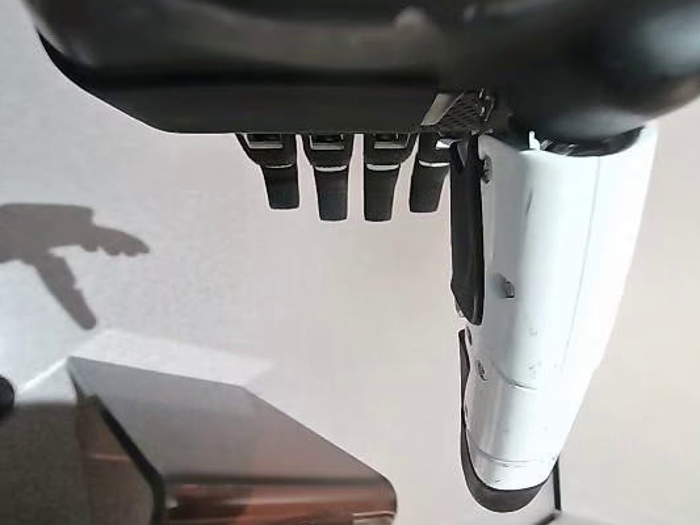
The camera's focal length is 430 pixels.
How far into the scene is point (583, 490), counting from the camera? It's 149.9 centimeters away.
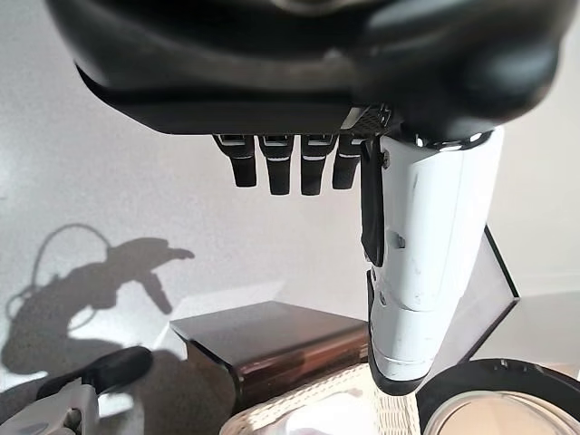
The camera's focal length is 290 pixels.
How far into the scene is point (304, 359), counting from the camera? It's 41.2 centimeters away.
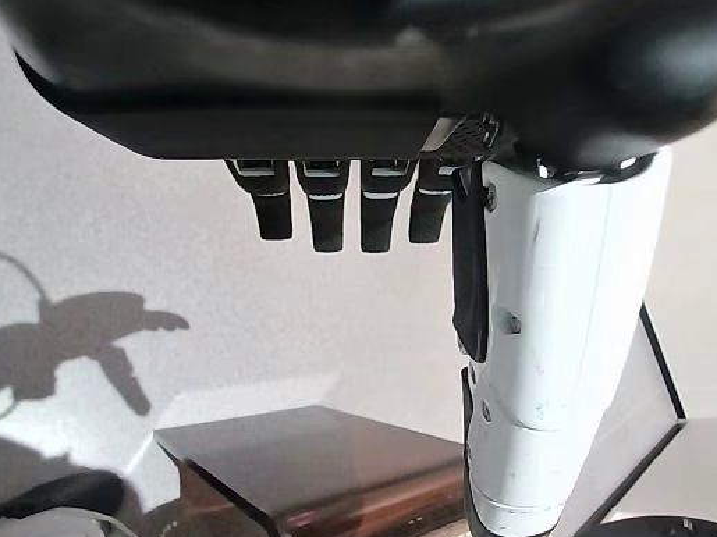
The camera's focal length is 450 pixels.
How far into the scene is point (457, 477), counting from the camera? It's 43.9 centimeters away.
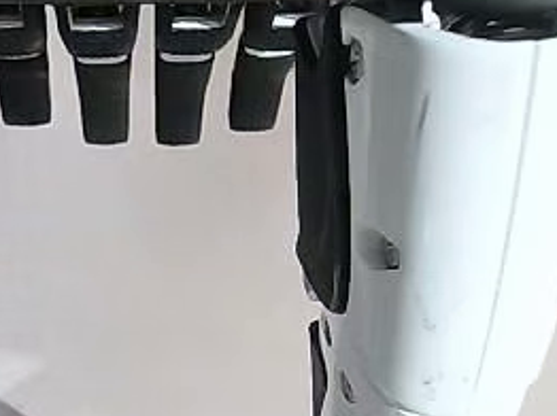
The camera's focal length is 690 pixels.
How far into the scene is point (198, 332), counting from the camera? It's 104.1 centimeters away.
